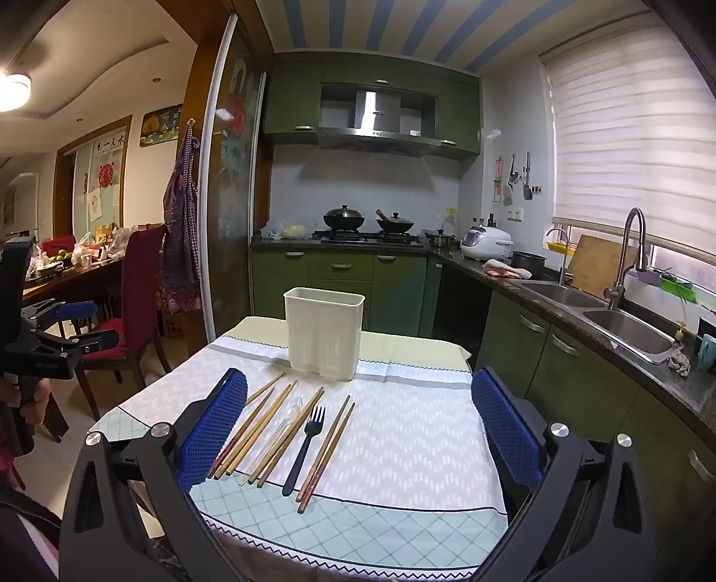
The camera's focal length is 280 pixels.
Operator: Report the point-to-point distance between the point at (289, 384) and the point at (414, 327).
Options: 179 cm | 326 cm | 98 cm
Robot: 179 cm
Operator: Report the point-to-point distance between the point at (183, 281) and the point at (288, 295).
Options: 58 cm | 31 cm | 209 cm | 110 cm
Robot: 110 cm
Operator: Report the point-to-point distance between the point at (235, 209) and the point at (239, 241).
Options: 4 cm | 7 cm | 13 cm | 24 cm
Robot: 24 cm
Operator: Given the point at (235, 209) and the point at (183, 281), return the one farther from the camera.
Options: the point at (235, 209) | the point at (183, 281)
Robot: the point at (235, 209)
Operator: Camera distance of the point at (289, 384)?
Options: 49 cm | 28 cm | 16 cm
Robot: 49 cm
